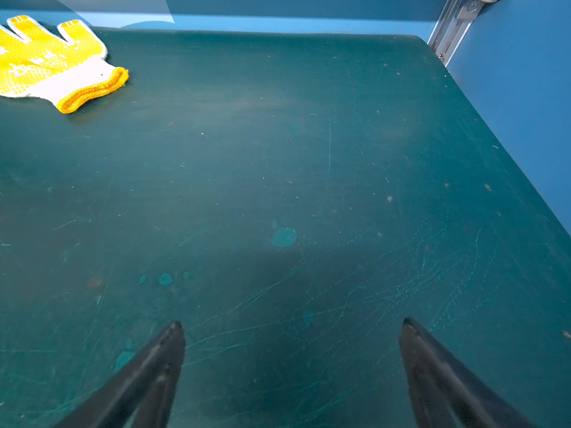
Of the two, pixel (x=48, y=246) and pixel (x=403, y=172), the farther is pixel (x=403, y=172).
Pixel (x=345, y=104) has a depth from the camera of 11in.
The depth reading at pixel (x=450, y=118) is 11in.
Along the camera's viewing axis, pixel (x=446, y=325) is 7in out.
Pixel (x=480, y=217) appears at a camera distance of 8in.
